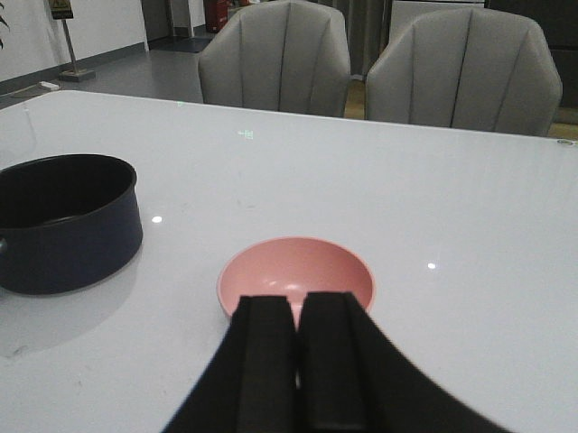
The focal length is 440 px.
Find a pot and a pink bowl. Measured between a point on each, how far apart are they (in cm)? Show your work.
Pot: at (70, 229), depth ≈ 41.5 cm
Pink bowl: at (284, 266), depth ≈ 43.3 cm
Difference in the image plane ≈ 20.1 cm
Depth difference = 43.3 − 41.5 = 1.8 cm
Straight-line distance = √(difference in the image plane² + depth difference²) = √(20.1² + 1.8²) = 20.2 cm
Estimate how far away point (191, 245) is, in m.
0.523
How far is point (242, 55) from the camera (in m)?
1.404
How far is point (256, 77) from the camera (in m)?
1.424
